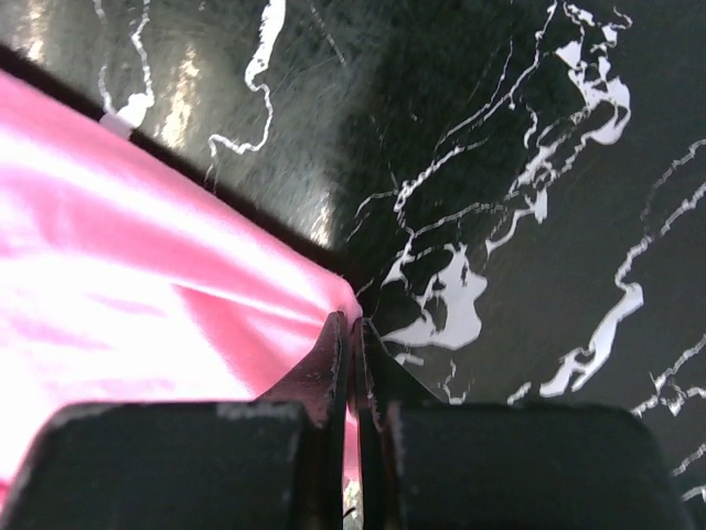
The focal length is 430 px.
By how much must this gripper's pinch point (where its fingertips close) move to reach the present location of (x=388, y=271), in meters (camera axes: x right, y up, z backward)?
(0.013, 0.019, 0.000)

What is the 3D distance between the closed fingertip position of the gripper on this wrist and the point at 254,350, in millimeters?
38

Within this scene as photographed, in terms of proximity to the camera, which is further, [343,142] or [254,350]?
[254,350]

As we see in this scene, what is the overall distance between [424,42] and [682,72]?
0.07 metres

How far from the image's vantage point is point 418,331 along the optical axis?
15.8cm

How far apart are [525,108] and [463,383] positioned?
99 mm

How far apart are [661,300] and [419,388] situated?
0.11 meters

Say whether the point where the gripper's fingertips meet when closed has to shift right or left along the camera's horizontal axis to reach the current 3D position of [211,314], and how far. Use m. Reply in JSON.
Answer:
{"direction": "left", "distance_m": 0.050}

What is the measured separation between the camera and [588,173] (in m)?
0.13

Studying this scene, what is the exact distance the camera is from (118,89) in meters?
0.13

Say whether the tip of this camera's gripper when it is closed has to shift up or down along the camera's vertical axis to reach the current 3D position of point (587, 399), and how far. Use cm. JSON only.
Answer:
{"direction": "down", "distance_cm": 3.0}

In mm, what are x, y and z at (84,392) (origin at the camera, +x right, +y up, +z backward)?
(-108, -49, -170)

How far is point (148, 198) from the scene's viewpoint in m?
0.14

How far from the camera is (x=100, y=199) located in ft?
0.46

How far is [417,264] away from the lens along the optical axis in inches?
5.80

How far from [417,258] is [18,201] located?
0.439 ft

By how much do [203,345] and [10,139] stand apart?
0.09 metres

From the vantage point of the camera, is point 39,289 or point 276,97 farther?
point 39,289

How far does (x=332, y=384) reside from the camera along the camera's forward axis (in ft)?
0.28

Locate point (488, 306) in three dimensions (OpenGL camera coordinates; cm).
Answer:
(4.6, -1.3, -15.1)

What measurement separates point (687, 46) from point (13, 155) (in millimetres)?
201

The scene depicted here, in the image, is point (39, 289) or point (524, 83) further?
point (39, 289)

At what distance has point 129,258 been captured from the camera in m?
0.14

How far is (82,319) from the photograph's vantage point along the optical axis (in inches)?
6.13

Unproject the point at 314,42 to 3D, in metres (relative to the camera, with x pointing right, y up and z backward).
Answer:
(-0.012, 0.065, -0.123)
